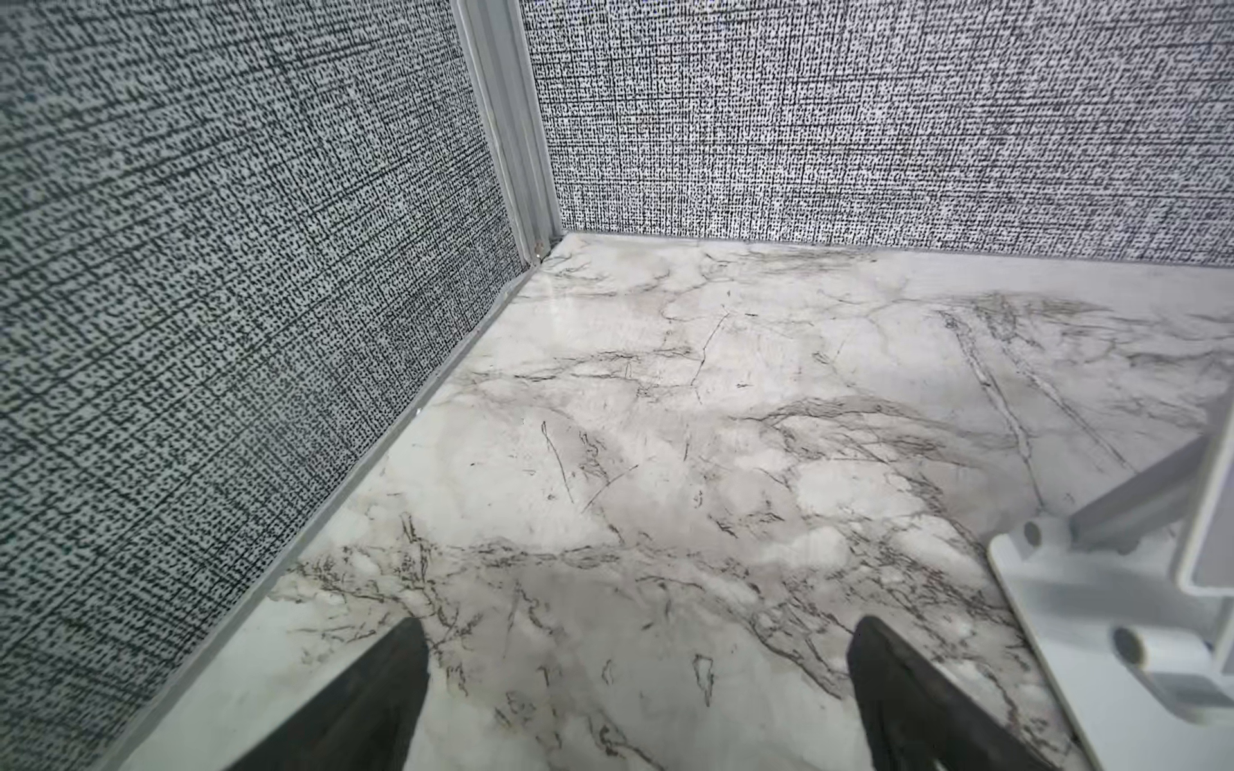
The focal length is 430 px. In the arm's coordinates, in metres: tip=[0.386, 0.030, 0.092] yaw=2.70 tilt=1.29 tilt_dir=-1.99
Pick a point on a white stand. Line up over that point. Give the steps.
White stand: pixel (1100, 634)
Going straight down, the gripper lands at: (649, 735)
Error right in the image ≈ 0.166 m
Error up in the image ≈ 0.025 m
Image right, in the arm's axes = (cos(yaw), sin(yaw)) = (cos(2.70), sin(2.70)) = (-0.904, 0.427)
Image up, in the arm's axes = (-sin(yaw), cos(yaw)) = (-0.427, -0.904)
Move = error right * image right + error up * image up = 0.166 * (-0.904, 0.427) + 0.025 * (-0.427, -0.904) = (-0.161, 0.048) m
New position = tip + move = (0.386, 0.030) + (-0.161, 0.048) = (0.225, 0.078) m
Distance to move = sqrt((-0.161)^2 + 0.048^2) = 0.168 m
Lined up before the move (within 0.02 m)? 0.168 >= 0.02, so no
